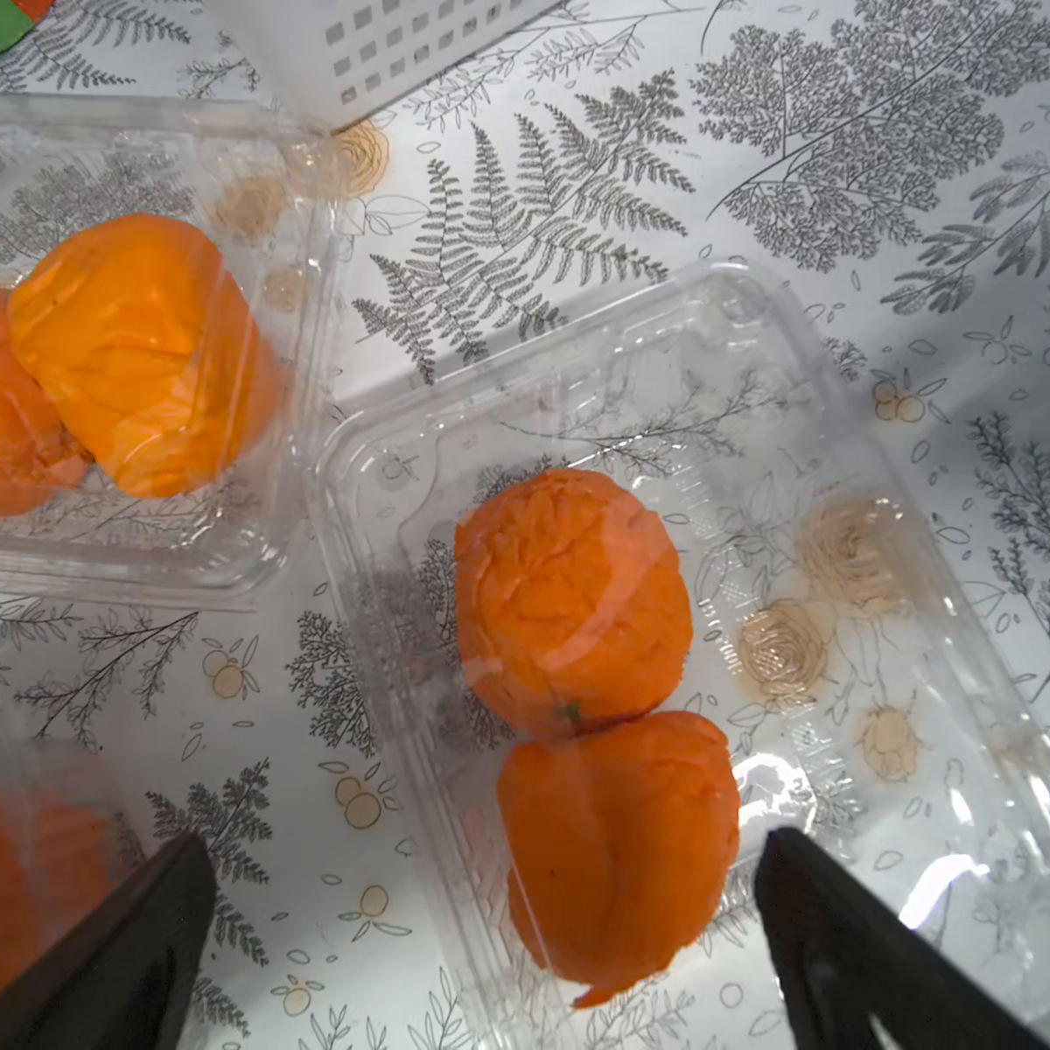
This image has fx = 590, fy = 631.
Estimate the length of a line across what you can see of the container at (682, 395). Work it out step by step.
Physical span ~ 18.4 cm
Opposite edges: (427, 858), (975, 620)
Apparent span = sqrt((975 - 427)**2 + (858 - 620)**2) = 597 px
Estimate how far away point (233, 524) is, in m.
0.207
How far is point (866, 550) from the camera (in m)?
0.192
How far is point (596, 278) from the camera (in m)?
0.218
